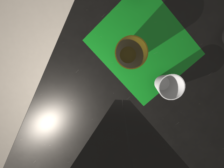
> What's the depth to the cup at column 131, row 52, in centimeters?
Around 43.3 cm.
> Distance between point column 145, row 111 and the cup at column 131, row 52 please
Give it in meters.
Around 0.221 m.
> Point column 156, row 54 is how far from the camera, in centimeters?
Around 43.6 cm.
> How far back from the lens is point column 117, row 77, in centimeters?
Around 45.2 cm.
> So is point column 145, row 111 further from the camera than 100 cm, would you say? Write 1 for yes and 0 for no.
0
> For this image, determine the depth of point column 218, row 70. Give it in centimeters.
Around 43.8 cm.
